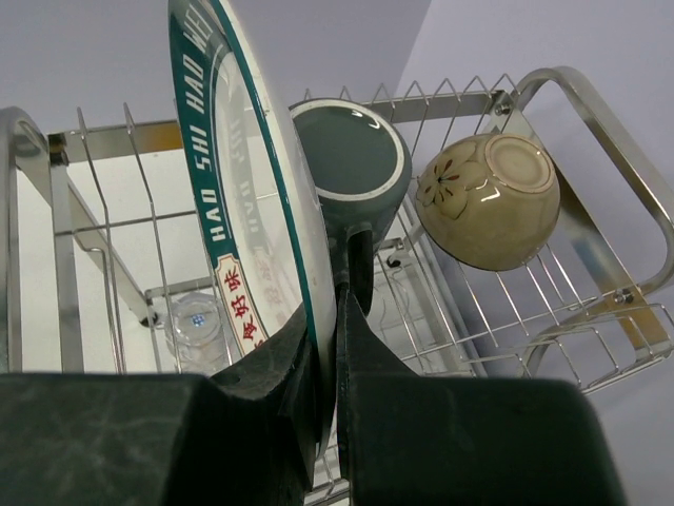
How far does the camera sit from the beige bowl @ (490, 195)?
The camera is 27.9 cm from the beige bowl @ (490, 195).
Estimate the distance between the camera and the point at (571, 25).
Close to 43.5 cm.
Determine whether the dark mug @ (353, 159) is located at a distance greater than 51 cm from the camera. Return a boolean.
False
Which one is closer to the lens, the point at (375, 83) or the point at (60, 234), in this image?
The point at (60, 234) is the nearer one.
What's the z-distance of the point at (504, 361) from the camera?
60.2 cm or so.
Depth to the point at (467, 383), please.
I'd estimate 3.3 cm.
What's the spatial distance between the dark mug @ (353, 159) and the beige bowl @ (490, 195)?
Just about 11.1 cm.
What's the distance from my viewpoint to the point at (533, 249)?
Close to 30.6 cm.
